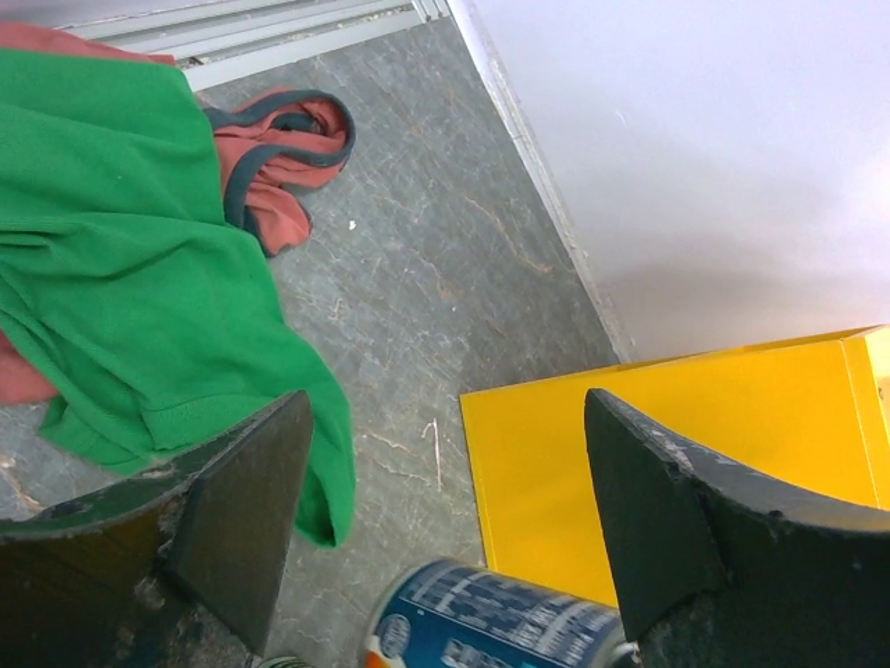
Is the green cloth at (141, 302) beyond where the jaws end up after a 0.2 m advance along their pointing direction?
No.
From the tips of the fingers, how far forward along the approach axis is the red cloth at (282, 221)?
0.247 m.
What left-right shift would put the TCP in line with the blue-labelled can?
0.002 m to the right.
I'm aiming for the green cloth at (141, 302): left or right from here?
Left.
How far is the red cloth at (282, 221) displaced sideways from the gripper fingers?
0.125 m to the left.
